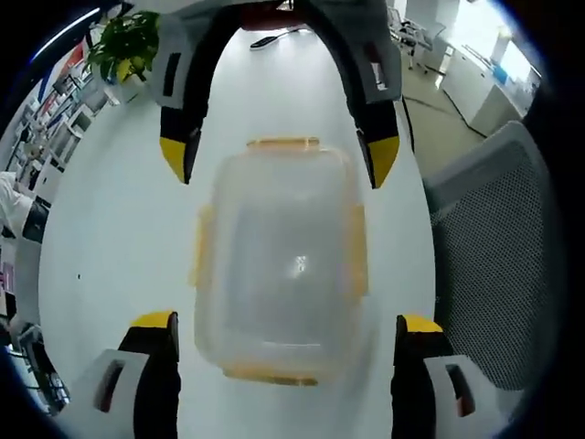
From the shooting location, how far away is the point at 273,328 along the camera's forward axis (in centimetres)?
17.1

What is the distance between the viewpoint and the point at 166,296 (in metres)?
0.186

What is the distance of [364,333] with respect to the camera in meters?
0.162

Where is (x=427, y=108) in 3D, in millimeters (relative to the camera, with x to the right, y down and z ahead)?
(1431, -1233, 1360)

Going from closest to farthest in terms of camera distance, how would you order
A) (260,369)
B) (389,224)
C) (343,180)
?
(260,369) < (389,224) < (343,180)

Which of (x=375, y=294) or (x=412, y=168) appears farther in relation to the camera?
(x=412, y=168)

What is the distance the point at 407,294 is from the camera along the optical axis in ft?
0.557

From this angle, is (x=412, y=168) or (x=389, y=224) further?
(x=412, y=168)

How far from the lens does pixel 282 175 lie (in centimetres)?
22.4

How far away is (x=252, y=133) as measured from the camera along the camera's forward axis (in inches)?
9.93

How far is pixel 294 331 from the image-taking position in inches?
6.63

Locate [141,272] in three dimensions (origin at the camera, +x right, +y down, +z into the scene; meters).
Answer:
(-0.200, 0.061, 0.198)

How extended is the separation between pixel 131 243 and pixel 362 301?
0.312 m

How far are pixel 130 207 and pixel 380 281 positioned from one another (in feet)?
1.205

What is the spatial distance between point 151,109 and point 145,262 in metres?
0.409

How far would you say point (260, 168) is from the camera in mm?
230

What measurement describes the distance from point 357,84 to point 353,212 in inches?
5.79
